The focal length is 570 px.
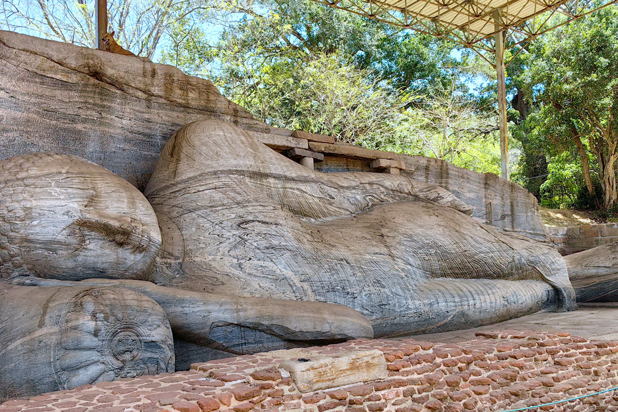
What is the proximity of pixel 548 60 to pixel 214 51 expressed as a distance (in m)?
9.06

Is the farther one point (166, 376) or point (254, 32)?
point (254, 32)

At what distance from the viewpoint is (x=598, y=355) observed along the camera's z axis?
432 centimetres

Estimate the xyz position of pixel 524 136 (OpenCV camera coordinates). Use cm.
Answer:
(733, -235, 1939)

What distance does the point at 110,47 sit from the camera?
660 cm

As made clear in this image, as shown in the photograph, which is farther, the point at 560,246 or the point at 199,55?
the point at 199,55

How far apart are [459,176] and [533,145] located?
1078 centimetres

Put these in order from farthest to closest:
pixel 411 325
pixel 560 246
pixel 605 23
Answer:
pixel 605 23
pixel 560 246
pixel 411 325

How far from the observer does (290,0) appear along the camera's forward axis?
62.6ft

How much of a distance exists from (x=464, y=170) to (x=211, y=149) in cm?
477

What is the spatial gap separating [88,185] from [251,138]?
6.17 feet

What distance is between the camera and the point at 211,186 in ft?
15.9

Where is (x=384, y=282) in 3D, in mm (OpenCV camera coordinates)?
(663, 667, 4955)

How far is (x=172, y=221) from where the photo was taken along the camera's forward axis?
460 centimetres

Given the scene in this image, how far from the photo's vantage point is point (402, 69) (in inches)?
804

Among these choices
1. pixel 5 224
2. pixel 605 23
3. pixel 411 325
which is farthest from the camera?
pixel 605 23

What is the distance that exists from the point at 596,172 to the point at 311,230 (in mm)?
14117

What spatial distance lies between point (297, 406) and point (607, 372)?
271 cm

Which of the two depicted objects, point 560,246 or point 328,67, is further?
point 328,67

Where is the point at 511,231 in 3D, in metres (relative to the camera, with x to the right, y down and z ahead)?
(2.49, 0.31, 7.00)

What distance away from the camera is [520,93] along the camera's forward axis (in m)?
22.4

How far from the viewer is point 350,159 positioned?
741 cm

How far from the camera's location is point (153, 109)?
571cm
